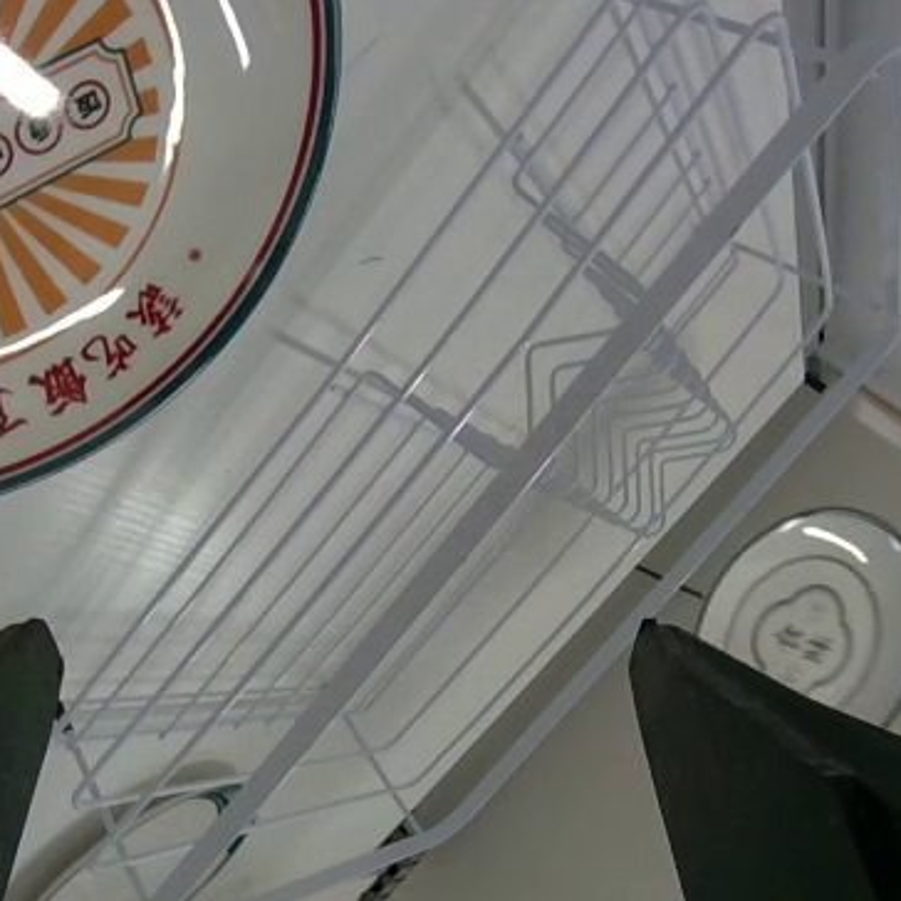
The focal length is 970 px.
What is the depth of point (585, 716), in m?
1.17
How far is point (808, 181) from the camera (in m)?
0.62
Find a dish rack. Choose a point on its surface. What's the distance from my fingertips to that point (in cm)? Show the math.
Where the fingertips would meet: at (339, 634), depth ~ 14.9 cm
Dish rack: at (256, 649), depth ~ 51.9 cm
Forward = object depth - fingertip depth = 51.9 - 14.9 = 37.0 cm
Right of the fingertips ~ -6.1 cm
Down from the fingertips ~ 5.4 cm
Total distance = sqrt(forward**2 + right**2 + down**2) = sqrt(37.0**2 + (-6.1)**2 + 5.4**2) = 37.9 cm
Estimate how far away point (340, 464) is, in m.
0.45
